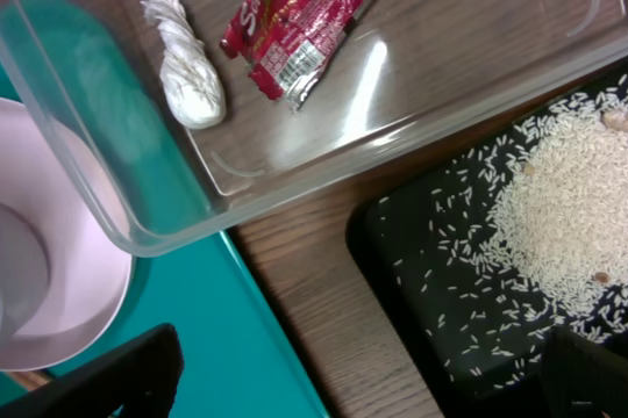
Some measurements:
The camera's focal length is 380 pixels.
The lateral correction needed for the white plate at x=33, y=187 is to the left.
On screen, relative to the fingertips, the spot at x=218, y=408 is lower.
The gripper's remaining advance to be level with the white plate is 168 millimeters.
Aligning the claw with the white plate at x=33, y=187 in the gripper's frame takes 228 millimeters to the left and 24 millimeters down.
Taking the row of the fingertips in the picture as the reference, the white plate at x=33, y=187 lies above it.
